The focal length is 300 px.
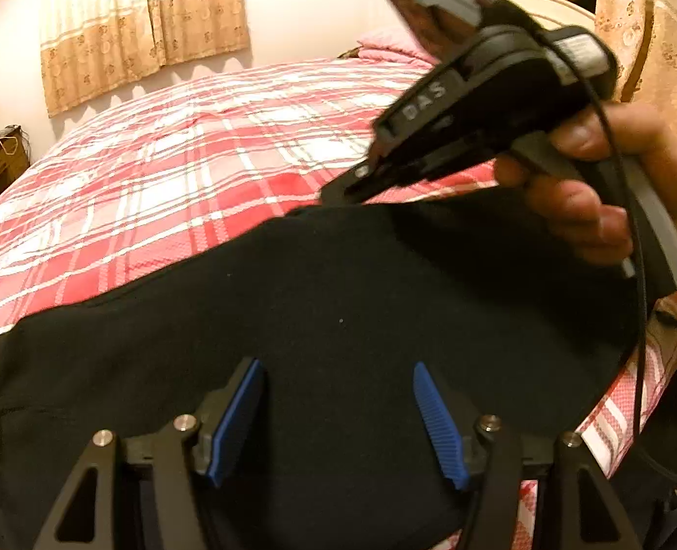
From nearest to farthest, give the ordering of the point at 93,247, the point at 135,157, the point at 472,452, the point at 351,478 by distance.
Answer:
the point at 472,452
the point at 351,478
the point at 93,247
the point at 135,157

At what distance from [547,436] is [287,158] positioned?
0.935ft

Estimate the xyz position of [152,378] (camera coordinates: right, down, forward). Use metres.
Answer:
(-0.079, 0.043, 0.103)

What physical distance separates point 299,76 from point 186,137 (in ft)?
1.767

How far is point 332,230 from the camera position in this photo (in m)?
0.155

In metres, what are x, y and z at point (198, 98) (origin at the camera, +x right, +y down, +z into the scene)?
(-0.334, -0.429, 0.572)

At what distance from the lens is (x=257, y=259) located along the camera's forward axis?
0.143 m

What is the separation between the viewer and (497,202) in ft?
0.627

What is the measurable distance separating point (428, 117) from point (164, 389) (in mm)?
152

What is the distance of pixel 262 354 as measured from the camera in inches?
4.60

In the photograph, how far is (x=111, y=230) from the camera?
19.4 cm

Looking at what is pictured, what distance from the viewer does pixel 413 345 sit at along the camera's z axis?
0.123 metres

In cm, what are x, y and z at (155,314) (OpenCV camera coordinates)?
(-8.6, 1.8, 12.1)

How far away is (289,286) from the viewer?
13.7cm

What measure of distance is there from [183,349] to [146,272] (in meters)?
0.076

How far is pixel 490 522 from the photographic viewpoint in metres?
0.037

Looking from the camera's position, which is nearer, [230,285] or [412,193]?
[230,285]

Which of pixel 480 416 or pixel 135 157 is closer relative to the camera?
pixel 480 416

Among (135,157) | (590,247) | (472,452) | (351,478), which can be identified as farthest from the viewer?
(135,157)

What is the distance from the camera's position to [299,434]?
0.097m

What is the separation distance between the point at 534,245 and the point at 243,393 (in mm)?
189

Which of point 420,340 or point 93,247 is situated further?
point 93,247

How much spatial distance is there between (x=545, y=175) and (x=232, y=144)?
0.986ft
